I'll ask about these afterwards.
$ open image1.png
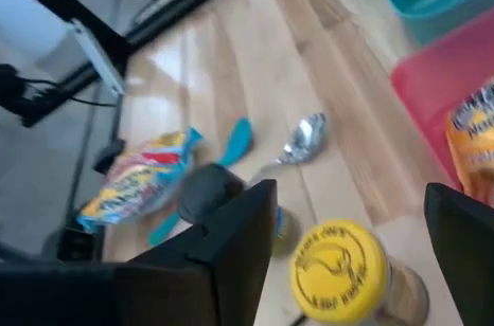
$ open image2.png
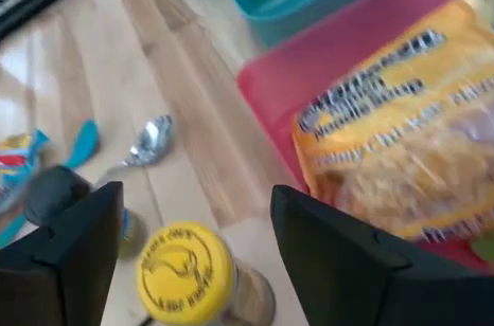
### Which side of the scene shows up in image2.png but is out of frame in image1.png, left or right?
right

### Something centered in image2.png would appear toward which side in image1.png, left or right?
right

